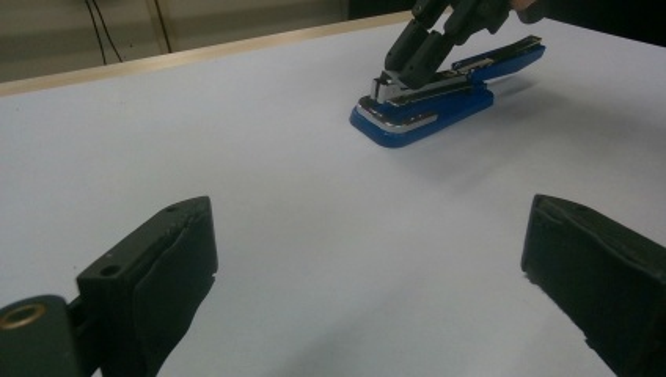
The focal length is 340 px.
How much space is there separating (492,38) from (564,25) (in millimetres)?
147

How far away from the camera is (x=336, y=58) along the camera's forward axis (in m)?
0.379

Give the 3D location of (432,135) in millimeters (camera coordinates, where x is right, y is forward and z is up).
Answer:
(79, 270, 42)

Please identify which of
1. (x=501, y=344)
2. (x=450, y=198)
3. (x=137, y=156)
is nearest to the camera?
(x=501, y=344)

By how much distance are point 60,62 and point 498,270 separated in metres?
1.422

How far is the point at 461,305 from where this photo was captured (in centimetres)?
16.1

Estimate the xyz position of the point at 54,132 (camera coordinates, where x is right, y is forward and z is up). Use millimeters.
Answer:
(-211, 256, 43)

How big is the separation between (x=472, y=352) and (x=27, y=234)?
23.3 cm

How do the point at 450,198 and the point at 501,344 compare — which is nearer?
the point at 501,344

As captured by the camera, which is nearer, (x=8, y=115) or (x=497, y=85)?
(x=8, y=115)

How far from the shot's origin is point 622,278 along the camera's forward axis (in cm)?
6.5

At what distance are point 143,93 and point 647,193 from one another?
400mm

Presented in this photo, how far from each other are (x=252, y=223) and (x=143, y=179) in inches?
3.32

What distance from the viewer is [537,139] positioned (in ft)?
0.896

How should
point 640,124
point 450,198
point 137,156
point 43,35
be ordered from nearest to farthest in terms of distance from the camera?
point 450,198, point 137,156, point 640,124, point 43,35

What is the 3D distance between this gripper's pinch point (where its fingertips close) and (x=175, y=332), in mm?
64

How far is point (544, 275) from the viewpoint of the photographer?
0.286ft

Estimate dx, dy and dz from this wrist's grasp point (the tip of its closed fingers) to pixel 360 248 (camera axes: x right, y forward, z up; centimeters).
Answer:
(0.5, 7.1, -2.5)

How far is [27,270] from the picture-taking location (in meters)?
0.167

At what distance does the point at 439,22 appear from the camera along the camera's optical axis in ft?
1.587

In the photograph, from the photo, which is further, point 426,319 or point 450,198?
point 450,198

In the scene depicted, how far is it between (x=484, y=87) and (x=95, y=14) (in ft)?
4.263

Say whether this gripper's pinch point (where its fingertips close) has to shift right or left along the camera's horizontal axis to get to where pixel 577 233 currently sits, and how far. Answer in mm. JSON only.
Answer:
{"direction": "right", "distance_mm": 45}

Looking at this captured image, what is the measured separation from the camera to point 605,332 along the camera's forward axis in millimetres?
70

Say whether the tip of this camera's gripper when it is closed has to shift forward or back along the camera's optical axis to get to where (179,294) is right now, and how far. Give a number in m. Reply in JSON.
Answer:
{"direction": "back", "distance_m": 0.040}

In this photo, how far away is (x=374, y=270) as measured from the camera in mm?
174

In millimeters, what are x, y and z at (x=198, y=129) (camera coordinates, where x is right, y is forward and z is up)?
(-105, 266, 46)
